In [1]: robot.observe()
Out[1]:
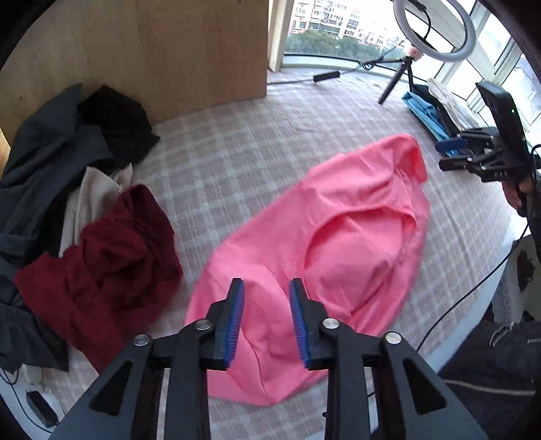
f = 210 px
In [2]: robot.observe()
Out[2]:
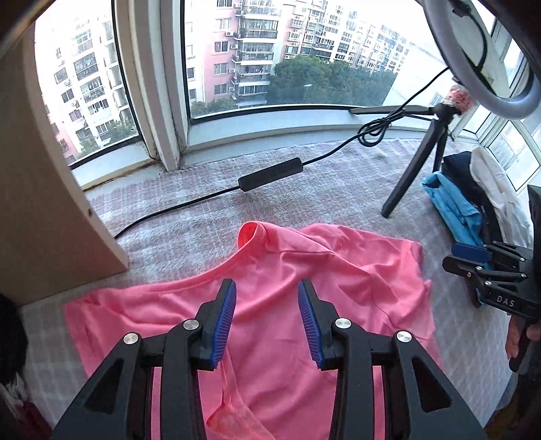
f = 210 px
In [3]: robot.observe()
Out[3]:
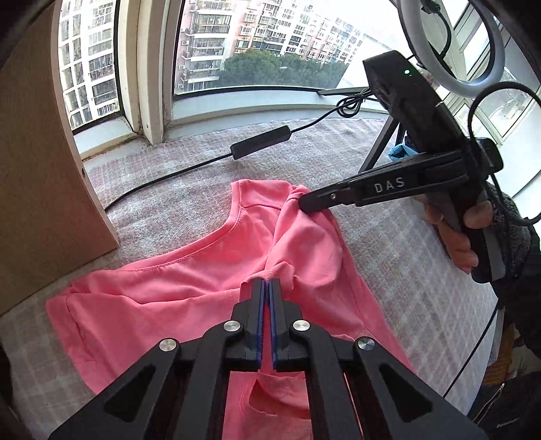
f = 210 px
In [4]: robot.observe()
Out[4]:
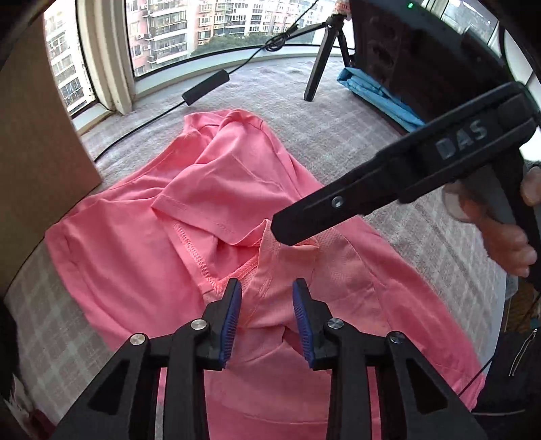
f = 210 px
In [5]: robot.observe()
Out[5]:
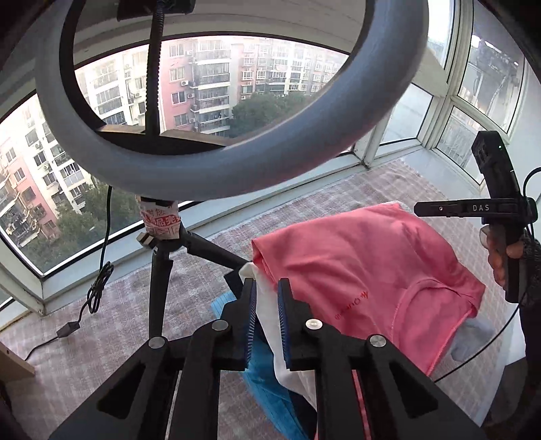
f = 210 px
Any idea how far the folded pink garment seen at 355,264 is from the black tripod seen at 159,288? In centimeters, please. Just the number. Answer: 18.2
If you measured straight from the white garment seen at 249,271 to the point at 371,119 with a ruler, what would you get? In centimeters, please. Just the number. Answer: 14.5
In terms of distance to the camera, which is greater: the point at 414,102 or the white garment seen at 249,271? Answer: point at 414,102
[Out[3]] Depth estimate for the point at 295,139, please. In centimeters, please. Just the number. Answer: 29.2
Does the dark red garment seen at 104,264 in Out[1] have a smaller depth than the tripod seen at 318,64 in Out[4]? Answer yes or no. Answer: Yes.
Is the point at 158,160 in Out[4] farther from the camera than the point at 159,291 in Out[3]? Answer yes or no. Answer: Yes.
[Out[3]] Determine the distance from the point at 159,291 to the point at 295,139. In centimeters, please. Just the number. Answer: 26.7
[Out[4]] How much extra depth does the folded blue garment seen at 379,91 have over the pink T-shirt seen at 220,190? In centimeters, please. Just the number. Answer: 11.4
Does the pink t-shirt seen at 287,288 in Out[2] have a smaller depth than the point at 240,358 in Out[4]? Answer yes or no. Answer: No.
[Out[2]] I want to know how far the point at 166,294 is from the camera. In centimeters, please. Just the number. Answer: 17.3
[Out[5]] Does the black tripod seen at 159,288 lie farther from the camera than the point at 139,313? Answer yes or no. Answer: No.
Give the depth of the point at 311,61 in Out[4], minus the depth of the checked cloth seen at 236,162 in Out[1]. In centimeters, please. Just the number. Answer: 7.6
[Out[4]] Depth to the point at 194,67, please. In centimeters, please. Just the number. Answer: 27.3
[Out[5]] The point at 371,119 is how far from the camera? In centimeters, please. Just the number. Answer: 7.9
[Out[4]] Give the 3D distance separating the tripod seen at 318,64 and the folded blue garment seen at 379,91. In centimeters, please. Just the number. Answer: 12.2
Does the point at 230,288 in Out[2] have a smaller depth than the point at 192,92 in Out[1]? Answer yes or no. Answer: Yes.
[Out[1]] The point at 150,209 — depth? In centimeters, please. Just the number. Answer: 23.3
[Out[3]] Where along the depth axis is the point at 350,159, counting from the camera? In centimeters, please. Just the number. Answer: 30.9
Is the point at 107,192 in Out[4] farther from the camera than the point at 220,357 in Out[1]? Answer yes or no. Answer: Yes.
